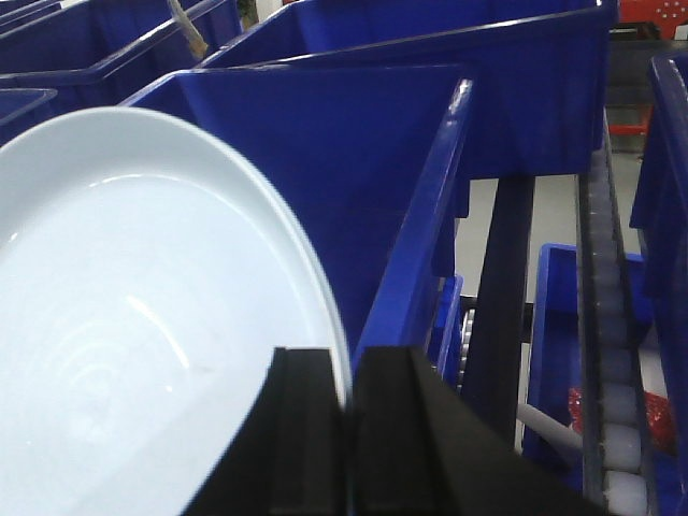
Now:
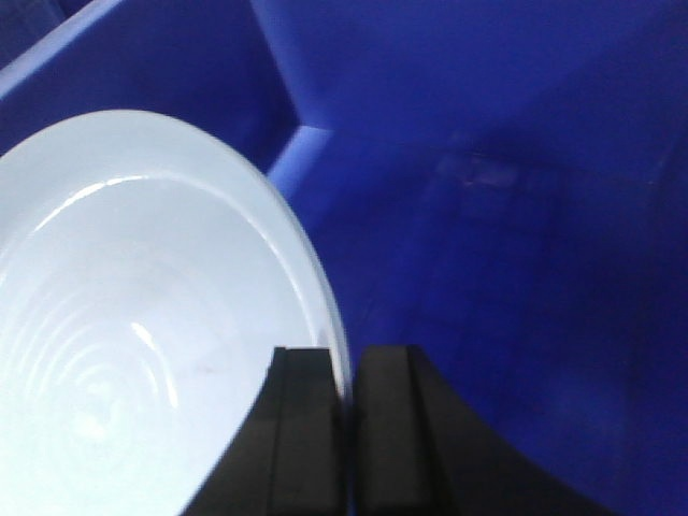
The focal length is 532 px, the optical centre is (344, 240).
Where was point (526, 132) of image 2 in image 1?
[374, 177]
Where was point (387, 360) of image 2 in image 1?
on the gripper
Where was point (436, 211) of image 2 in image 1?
[324, 232]
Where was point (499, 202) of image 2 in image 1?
[363, 224]
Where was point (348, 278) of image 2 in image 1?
hidden
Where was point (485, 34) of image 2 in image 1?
[337, 118]
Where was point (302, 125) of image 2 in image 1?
hidden
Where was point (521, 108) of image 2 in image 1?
[368, 161]
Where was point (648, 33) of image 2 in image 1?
[422, 110]
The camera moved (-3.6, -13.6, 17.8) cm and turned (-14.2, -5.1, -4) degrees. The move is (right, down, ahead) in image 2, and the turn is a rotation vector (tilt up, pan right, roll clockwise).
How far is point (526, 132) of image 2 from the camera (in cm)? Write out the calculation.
Same point in image 1: (374, 177)
Lens distortion: small
With the camera's turn undone = (374, 177) rotated by (14.2, 5.1, 4) degrees = (435, 39)
Disparity in y = 39 - 132 = -93 px
Pixels from centre = 39 - 240 = -201 px
Depth = (focal length * move down - pixels from centre * move ahead) / disparity = (532 * (-13.6) - (-201) * 17.8) / (-93) = (-7235.2 - (-3577.8)) / (-93) = -3657.4 / (-93) = 39.3 cm
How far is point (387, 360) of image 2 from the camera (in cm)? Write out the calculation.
Same point in image 1: it moves with the camera, so can't triangulate
Depth ~ 11.1 cm
